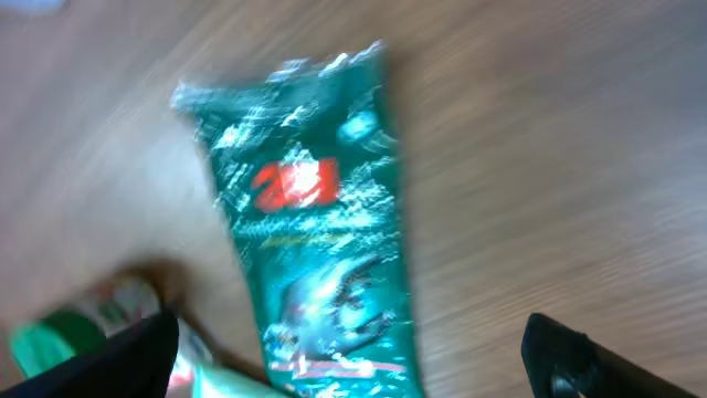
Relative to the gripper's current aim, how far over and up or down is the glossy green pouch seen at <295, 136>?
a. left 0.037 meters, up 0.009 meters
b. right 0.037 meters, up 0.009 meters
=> a
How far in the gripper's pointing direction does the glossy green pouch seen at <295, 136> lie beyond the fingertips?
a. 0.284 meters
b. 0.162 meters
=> b
